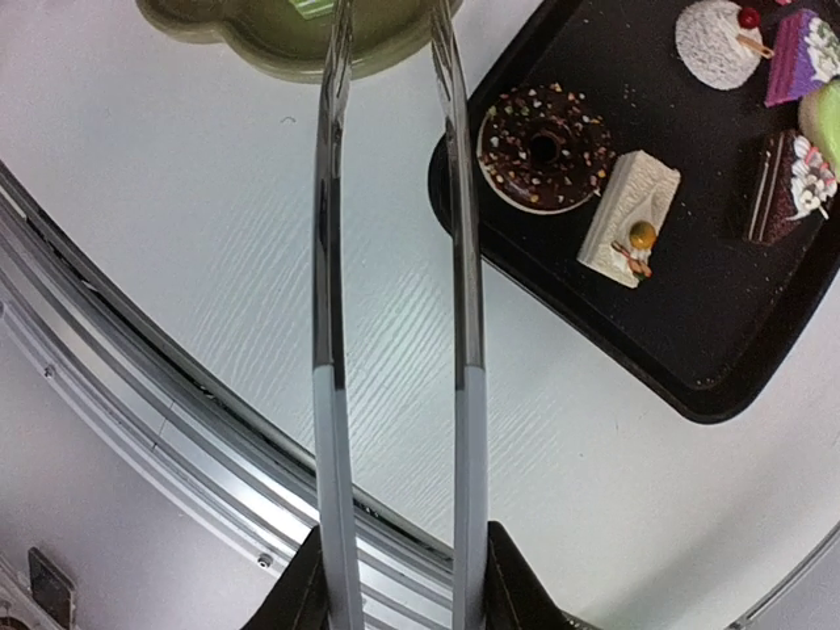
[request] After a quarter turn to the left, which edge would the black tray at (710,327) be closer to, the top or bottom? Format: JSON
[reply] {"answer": "top"}
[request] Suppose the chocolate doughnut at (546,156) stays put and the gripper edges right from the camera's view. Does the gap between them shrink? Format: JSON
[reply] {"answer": "yes"}
